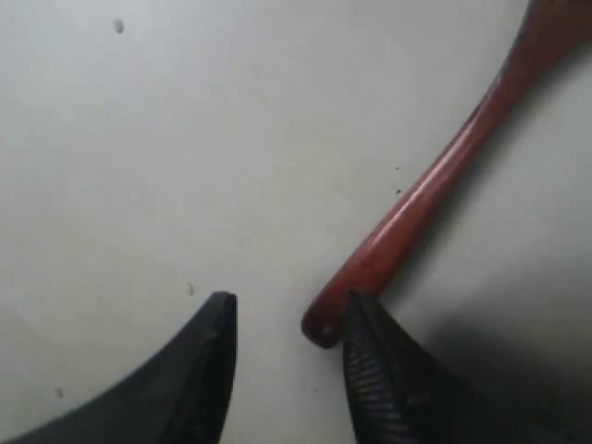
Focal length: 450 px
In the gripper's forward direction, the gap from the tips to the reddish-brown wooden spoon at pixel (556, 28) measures 2.8 cm.
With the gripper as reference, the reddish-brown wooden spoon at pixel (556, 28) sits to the right.
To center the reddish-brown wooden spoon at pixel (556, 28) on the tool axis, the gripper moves 7.0 cm right and 7.3 cm up.
